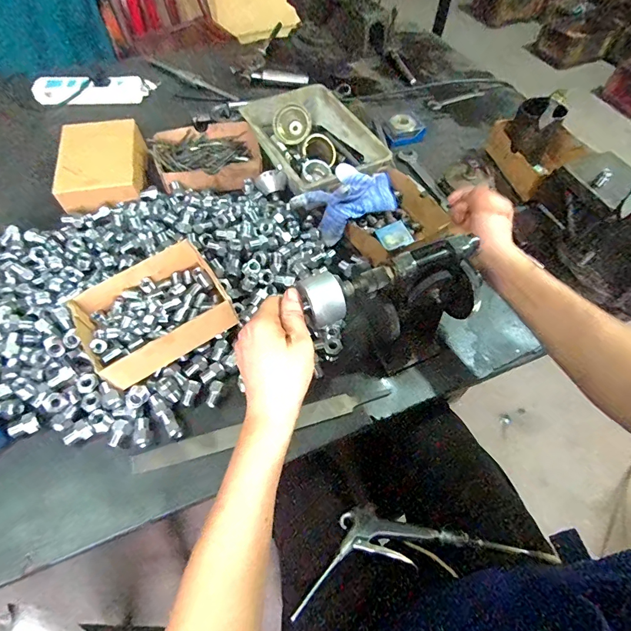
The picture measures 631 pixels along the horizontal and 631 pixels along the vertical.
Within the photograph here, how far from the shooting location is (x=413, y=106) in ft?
2.773

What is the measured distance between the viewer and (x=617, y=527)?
952mm

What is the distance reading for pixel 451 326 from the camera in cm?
54.1

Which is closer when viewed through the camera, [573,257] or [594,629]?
[594,629]

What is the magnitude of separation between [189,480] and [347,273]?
0.337 metres

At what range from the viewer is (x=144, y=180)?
0.644m

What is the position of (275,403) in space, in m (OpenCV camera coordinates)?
(-0.032, 0.070, 0.315)

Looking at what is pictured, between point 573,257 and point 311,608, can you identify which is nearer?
point 311,608

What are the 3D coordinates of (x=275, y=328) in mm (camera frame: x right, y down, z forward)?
(-33, 11, 325)

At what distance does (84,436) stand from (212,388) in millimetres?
142

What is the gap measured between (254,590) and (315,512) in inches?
12.20

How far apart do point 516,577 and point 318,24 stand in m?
1.103

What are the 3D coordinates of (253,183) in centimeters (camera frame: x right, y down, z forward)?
(-10.4, -22.2, 66.2)

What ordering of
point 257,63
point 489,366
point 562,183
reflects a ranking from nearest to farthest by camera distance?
1. point 489,366
2. point 562,183
3. point 257,63

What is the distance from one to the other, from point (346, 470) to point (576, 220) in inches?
19.86

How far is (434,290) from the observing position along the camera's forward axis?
41.3 cm

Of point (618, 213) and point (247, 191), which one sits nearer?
point (618, 213)

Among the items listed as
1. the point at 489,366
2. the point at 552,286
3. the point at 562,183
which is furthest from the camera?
the point at 562,183

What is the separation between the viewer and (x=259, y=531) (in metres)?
0.277

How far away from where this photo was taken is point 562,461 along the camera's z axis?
1049mm

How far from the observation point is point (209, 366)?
476 mm

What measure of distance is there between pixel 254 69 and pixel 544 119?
0.603m

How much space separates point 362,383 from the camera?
492 millimetres
